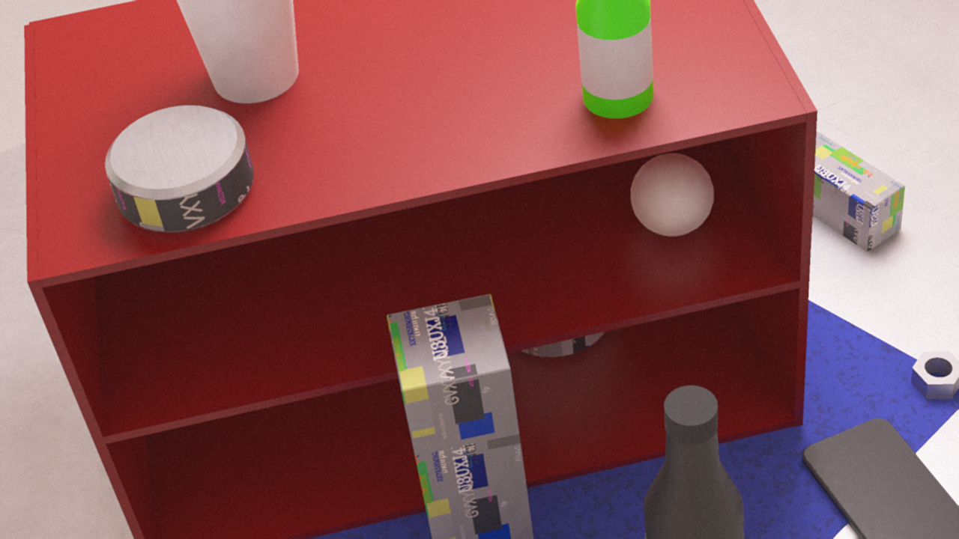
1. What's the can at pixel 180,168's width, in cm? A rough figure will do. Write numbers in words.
Eight centimetres.
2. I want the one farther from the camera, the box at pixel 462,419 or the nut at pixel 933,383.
The nut.
